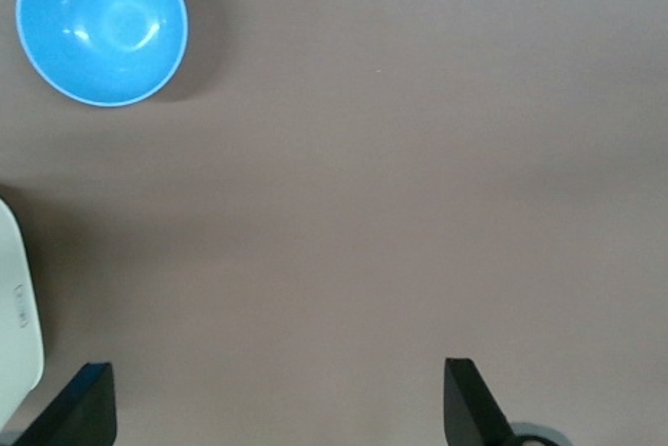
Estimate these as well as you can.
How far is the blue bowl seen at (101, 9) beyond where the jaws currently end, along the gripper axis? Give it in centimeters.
~33.2 centimetres

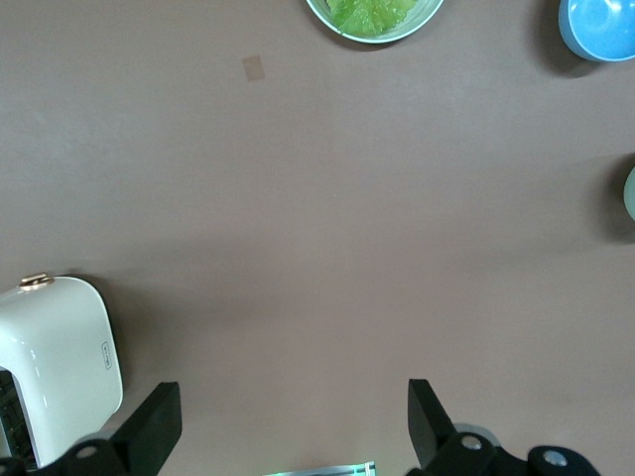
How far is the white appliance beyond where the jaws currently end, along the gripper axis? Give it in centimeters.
~28.8 centimetres

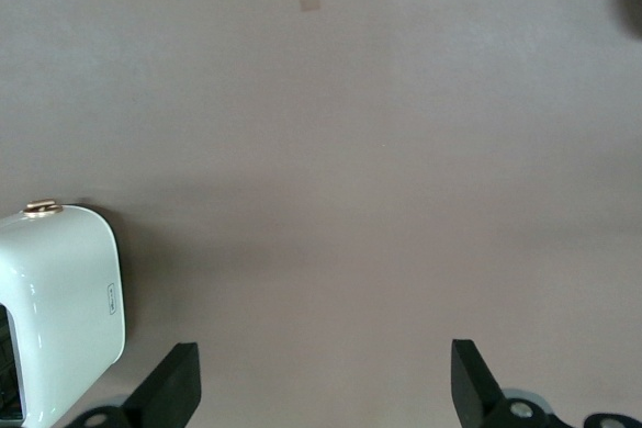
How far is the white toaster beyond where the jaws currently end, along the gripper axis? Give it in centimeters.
~28.4 centimetres

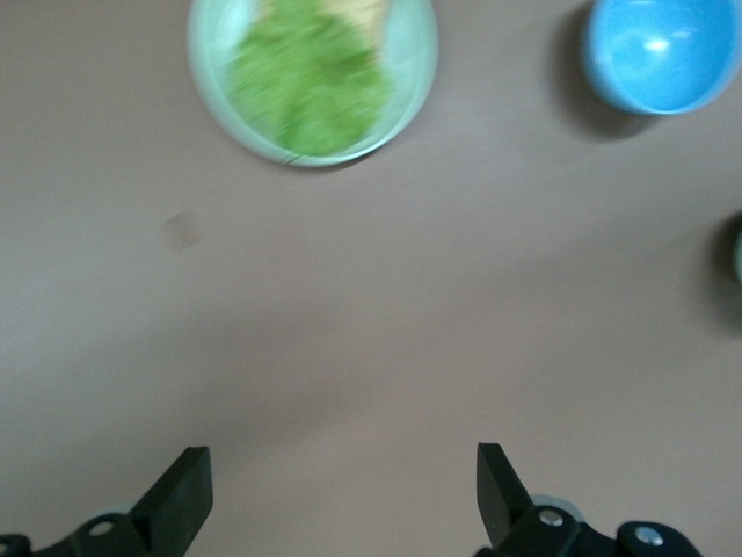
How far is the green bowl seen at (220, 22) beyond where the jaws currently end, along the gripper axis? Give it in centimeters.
~23.3 centimetres

